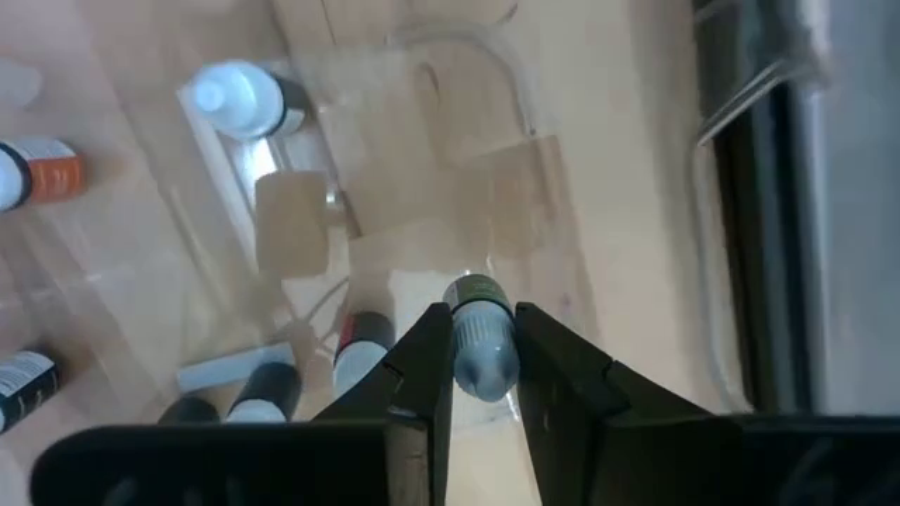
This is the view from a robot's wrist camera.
Does the white cap at (235, 92) span less than 4 cm in width? Return a boolean.
Answer: True
To put the tiny grey-capped dropper bottle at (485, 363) where the white cap at (235, 92) is, should it go right or left in the photo?
Answer: left
Looking at the frame, which way is the tiny grey-capped dropper bottle from the white cap at (235, 92), up or down?
Answer: down
